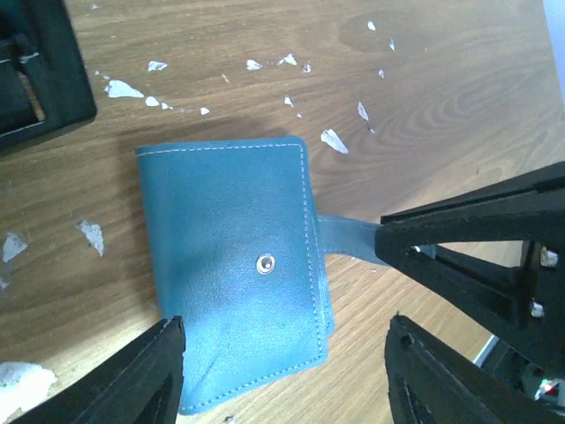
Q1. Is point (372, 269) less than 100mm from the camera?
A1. No.

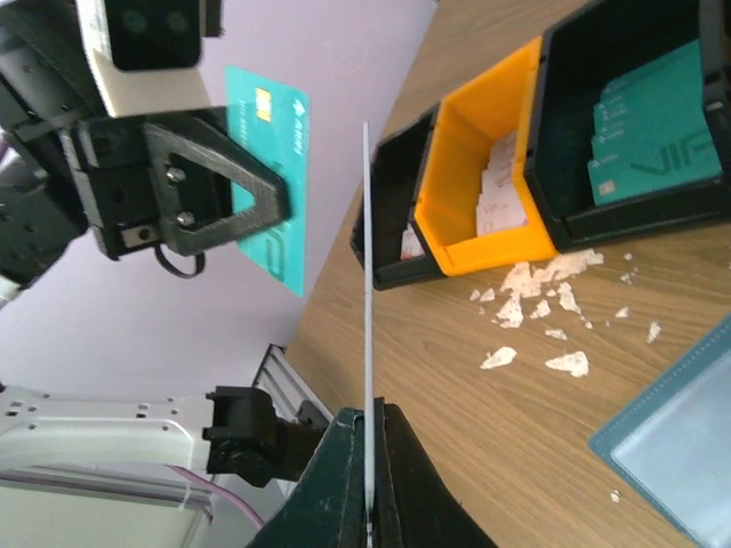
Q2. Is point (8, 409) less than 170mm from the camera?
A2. No.

